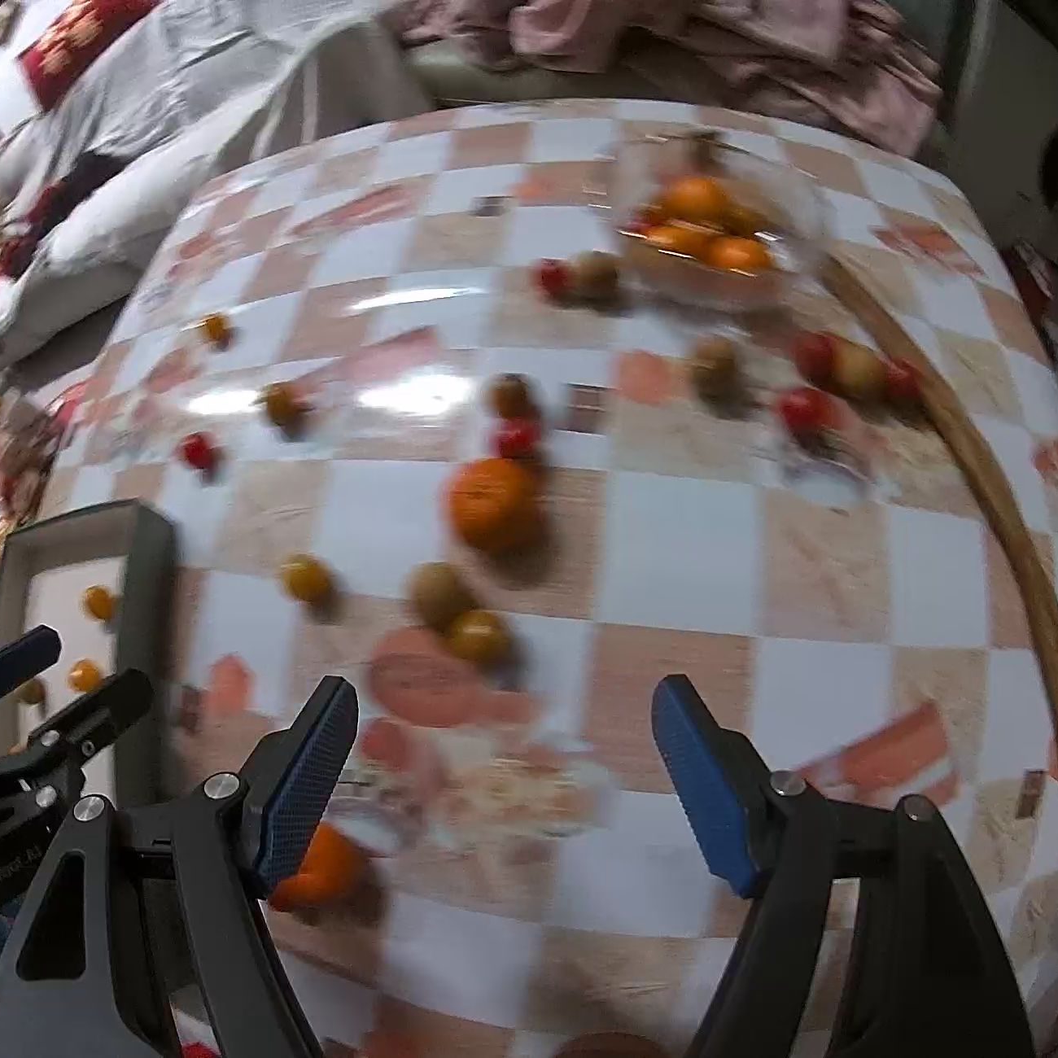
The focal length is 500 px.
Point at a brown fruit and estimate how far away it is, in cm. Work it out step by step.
Pixel: (440, 596)
Endpoints: (419, 565), (455, 620)
Apparent span = sqrt((455 - 419)**2 + (620 - 565)**2) = 66 px
Actual span ~ 2.5 cm
Distance = focal length * actual span / apparent span = 500 * 2.5 / 66 = 18.9 cm
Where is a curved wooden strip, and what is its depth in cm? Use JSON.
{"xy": [874, 317], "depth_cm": 18.9}
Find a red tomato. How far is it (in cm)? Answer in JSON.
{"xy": [802, 409], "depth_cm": 17.8}
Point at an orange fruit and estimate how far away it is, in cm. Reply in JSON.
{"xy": [734, 255], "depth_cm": 18.7}
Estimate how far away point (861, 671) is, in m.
0.161
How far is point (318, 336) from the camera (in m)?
0.261
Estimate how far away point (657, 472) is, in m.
0.200
